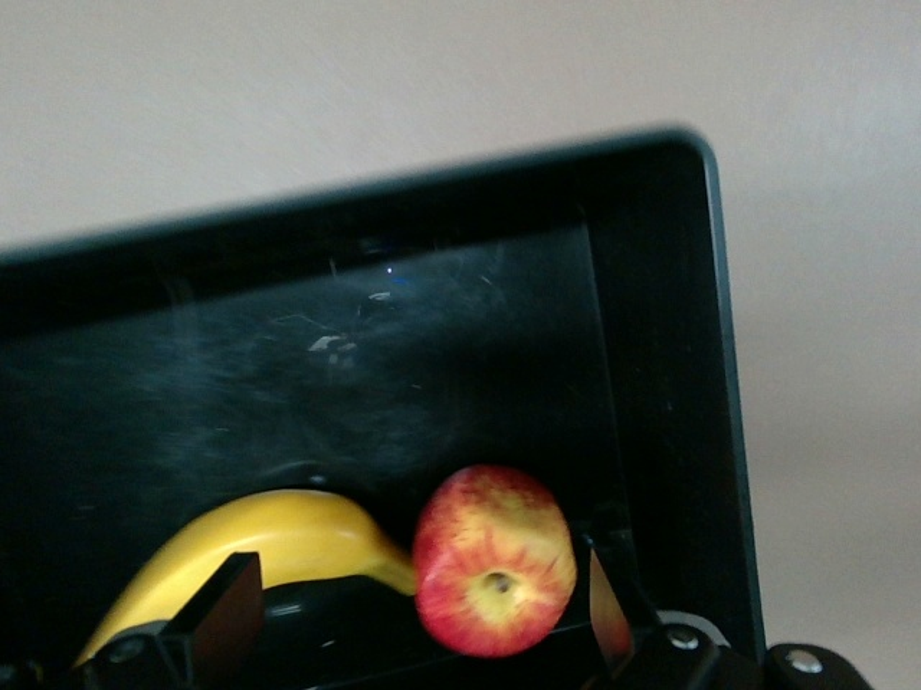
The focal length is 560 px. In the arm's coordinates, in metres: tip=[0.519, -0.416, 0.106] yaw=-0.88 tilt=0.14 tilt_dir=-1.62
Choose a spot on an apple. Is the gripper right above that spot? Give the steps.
Apple: at (494, 561)
Spot straight below the gripper: (420, 437)
Gap right in the picture ≈ 0.026 m
Gap up in the picture ≈ -0.031 m
Picture right, in the arm's axes = (cos(yaw), sin(yaw)) = (cos(-0.88), sin(-0.88)) = (0.637, -0.771)
Picture up, in the arm's axes = (-sin(yaw), cos(yaw)) = (0.771, 0.637)
Move = gap right × picture right + gap up × picture up = 0.026 × (0.637, -0.771) + (-0.031) × (0.771, 0.637) = (-0.007, -0.040) m
New position = tip + move = (0.519, -0.416) + (-0.007, -0.040) = (0.512, -0.456) m
Distance to move = √((-0.007)² + (-0.040)²) = 0.041 m
Lined up (within 0.02 m)? 0.041 ≥ 0.02, so no
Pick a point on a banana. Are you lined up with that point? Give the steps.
Banana: at (308, 535)
Spot straight below the gripper: (420, 437)
Gap right in the picture ≈ -0.050 m
Gap up in the picture ≈ -0.030 m
Picture right, in the arm's axes = (cos(yaw), sin(yaw)) = (cos(-0.88), sin(-0.88)) = (0.637, -0.771)
Picture up, in the arm's axes = (-sin(yaw), cos(yaw)) = (0.771, 0.637)
Move = gap right × picture right + gap up × picture up = -0.050 × (0.637, -0.771) + (-0.030) × (0.771, 0.637) = (-0.055, 0.019) m
New position = tip + move = (0.519, -0.416) + (-0.055, 0.019) = (0.464, -0.397) m
Distance to move = √((-0.055)² + 0.019²) = 0.058 m
Lined up (within 0.02 m)? 0.058 ≥ 0.02, so no
